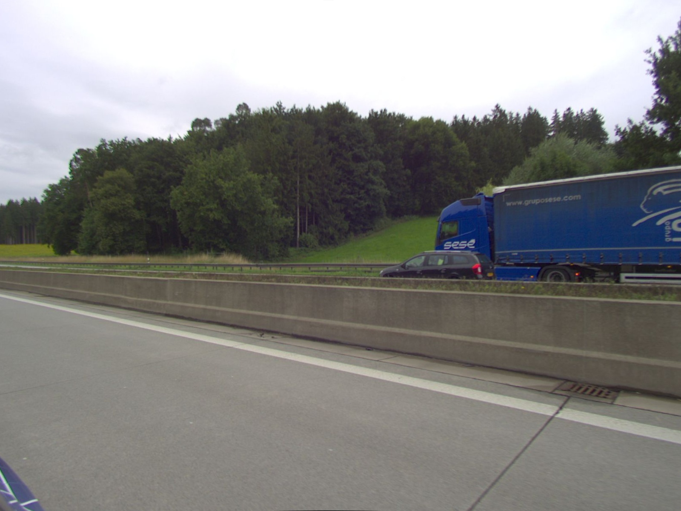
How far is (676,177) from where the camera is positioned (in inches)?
544

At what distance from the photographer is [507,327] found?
5.70 metres

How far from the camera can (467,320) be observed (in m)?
6.04

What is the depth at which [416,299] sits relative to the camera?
6.56m

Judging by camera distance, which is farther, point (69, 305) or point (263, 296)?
point (69, 305)

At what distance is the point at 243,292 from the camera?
935 cm

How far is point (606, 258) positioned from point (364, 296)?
1185 centimetres

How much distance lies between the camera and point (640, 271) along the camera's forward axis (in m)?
14.6

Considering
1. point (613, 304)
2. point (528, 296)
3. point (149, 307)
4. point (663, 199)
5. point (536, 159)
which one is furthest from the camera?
point (536, 159)

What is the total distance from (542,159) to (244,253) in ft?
130

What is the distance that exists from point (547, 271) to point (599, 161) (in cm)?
2628

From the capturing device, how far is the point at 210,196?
176 ft

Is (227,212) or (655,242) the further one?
(227,212)

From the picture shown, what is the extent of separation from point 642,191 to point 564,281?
9.84m

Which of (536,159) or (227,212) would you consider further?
(227,212)

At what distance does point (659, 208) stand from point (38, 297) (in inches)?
935

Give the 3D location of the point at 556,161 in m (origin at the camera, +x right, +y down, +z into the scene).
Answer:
(16.41, -6.93, 32.68)

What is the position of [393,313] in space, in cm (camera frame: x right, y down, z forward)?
(84, 90, 679)

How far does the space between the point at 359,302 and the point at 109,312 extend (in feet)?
27.2

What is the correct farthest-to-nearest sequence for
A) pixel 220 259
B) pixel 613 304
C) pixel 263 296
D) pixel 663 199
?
pixel 220 259 → pixel 663 199 → pixel 263 296 → pixel 613 304

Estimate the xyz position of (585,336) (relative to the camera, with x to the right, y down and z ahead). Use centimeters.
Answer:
(290, 94, 511)

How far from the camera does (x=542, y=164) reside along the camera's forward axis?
108 ft

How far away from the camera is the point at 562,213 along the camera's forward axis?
15880 millimetres
